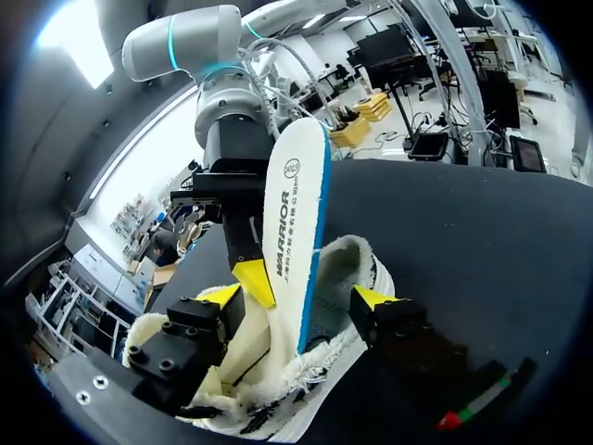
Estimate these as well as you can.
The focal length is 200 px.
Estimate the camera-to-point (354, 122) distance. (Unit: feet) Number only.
6.7
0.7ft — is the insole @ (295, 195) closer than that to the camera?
Yes
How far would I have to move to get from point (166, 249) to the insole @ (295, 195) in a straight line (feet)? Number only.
13.1
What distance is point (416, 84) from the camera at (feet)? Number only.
7.5
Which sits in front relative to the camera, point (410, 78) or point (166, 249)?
point (410, 78)
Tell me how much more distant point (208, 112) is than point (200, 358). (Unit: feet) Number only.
0.4
